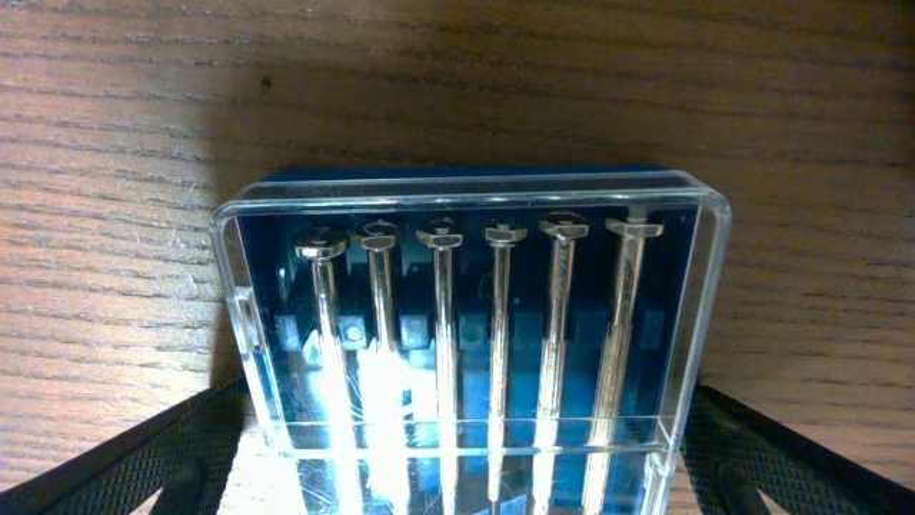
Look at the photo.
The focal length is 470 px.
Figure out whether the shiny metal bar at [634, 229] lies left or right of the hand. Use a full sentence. With respect to the fingers, the shiny metal bar at [634, 229] is located on the right.
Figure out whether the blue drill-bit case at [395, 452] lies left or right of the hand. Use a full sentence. With respect to the fingers, the blue drill-bit case at [395, 452] is located on the left.
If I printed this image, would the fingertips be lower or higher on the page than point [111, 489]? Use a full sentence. The fingertips are higher in the image.
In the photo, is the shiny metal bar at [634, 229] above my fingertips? Yes.
